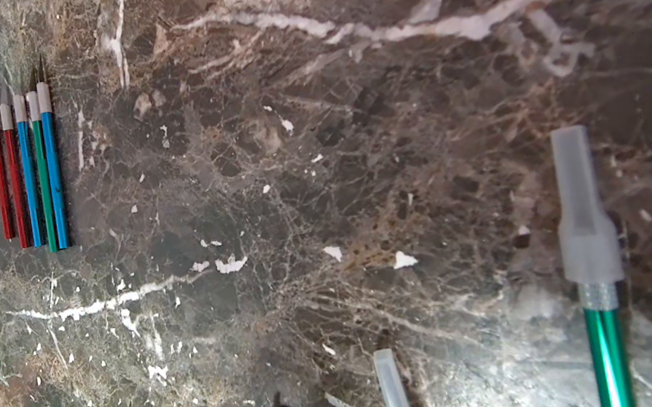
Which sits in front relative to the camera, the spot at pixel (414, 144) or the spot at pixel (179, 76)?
spot at pixel (414, 144)
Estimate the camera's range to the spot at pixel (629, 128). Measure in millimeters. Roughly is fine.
132
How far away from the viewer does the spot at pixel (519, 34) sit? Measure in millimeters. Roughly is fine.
140
